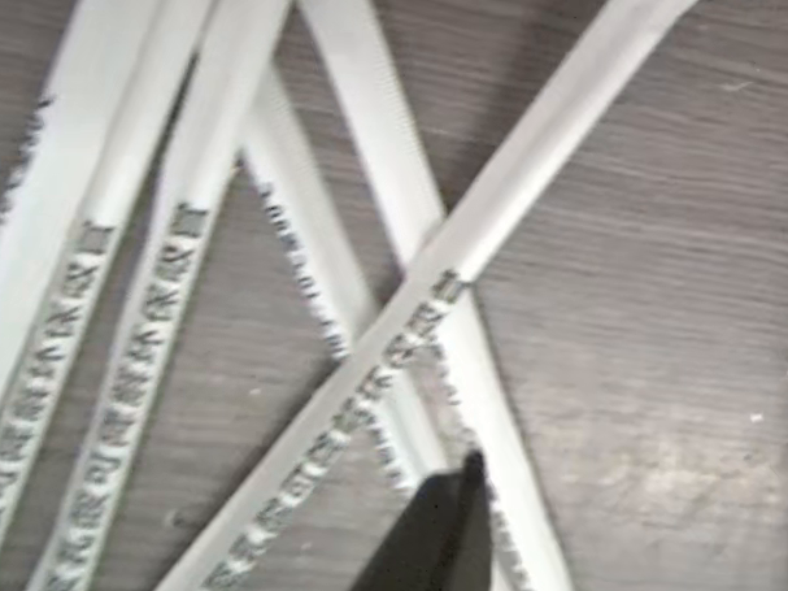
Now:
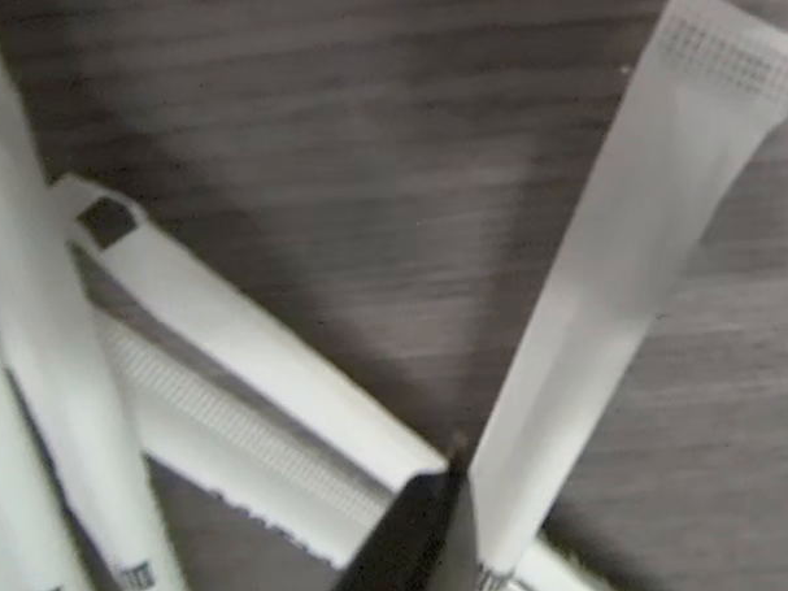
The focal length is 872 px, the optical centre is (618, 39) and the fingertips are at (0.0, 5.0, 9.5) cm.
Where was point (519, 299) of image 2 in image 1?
[511, 108]
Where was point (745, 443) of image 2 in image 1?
[615, 278]
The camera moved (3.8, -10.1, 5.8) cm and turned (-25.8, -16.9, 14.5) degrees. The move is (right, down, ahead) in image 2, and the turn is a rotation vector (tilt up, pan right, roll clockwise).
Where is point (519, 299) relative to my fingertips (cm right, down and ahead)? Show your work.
Same point in image 1: (511, 108)
Lens distortion: small
Without the rotation = (511, 108) rotated by (25.8, 16.9, -14.5) degrees = (742, -308)
Parallax in y = -308 − 299 = -607 px
Pixels from centre = -308 − 39 = -347 px
Depth = (focal length × move down − pixels from centre × move ahead) / parallax = (872 × (-10.1) − (-347) × 5.8) / (-607) = (-8807.2 − (-2012.6)) / (-607) = -6794.6 / (-607) = 11.2 cm
Right of the camera ≈ -1.3 cm
Down from the camera ≈ 3.1 cm
Offset = (right, down, depth) − fingertips = (-1.3, 3.1, 11.2) − (0.0, 5.0, 9.5) = (-1.3, -1.9, 1.7) cm
Between the fingers? no
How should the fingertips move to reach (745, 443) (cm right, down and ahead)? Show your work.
Same point in image 1: (615, 278)
Lens distortion: small
Without the rotation = (615, 278) rotated by (25.8, 16.9, -14.5) degrees = (891, -161)
Parallax in y = -161 − 443 = -604 px
Pixels from centre = -161 − 39 = -200 px
Depth = (focal length × move down − pixels from centre × move ahead) / parallax = (872 × (-10.1) − (-200) × 5.8) / (-604) = (-8807.2 − (-1160)) / (-604) = -7647.2 / (-604) = 12.7 cm
Right of the camera ≈ 1.9 cm
Down from the camera ≈ 5.5 cm
Offset = (right, down, depth) − fingertips = (1.9, 5.5, 12.7) − (0.0, 5.0, 9.5) = (1.9, 0.5, 3.2) cm
Between the fingers? no
